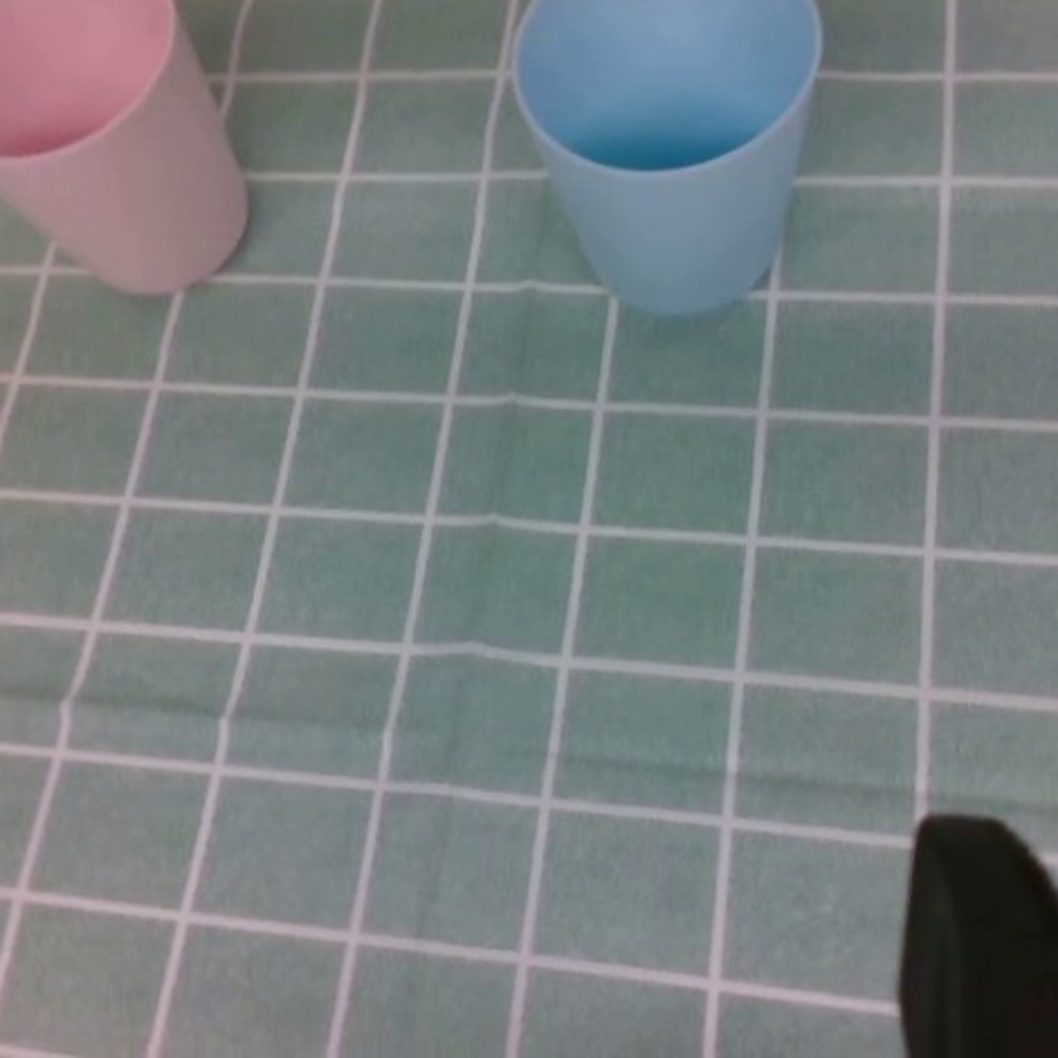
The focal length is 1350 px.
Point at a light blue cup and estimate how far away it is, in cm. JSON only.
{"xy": [661, 90], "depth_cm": 39.7}
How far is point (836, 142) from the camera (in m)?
0.431
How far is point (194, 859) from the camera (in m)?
0.380
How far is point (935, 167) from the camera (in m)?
0.422
